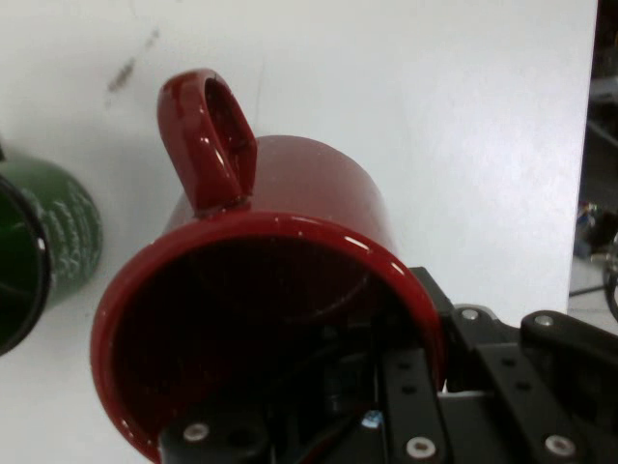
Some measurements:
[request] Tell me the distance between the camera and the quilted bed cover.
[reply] There isn't a quilted bed cover in this view.
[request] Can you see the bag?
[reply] Nope
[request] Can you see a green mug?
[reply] Yep
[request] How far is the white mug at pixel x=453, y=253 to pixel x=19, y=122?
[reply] This image doesn't seem to have a white mug in it.
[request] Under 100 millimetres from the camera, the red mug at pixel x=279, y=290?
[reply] Nope
